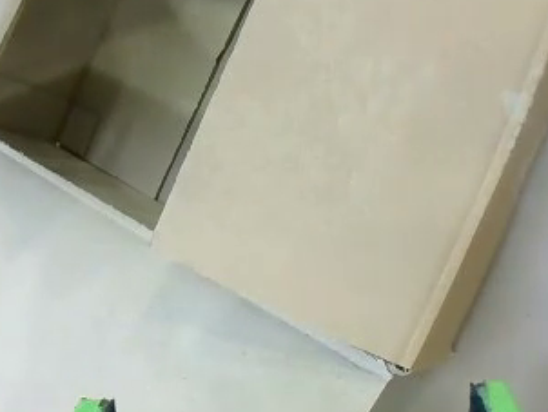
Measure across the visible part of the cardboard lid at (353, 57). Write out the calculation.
True size ≈ 12.3 cm
Edges: (249, 12), (518, 129)
Apparent size = sqrt((518 - 249)^2 + (129 - 12)^2) = 293 px
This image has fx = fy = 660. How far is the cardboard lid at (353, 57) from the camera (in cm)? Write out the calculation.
Distance from the camera = focal length * true size / apparent size = 660 * 12.3 / 293 = 27.7 cm
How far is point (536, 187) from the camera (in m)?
0.347
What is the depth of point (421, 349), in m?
0.265
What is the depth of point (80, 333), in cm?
32.5
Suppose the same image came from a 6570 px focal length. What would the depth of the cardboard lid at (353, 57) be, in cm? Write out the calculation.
Distance from the camera = focal length * true size / apparent size = 6570 * 12.3 / 293 = 275.8 cm
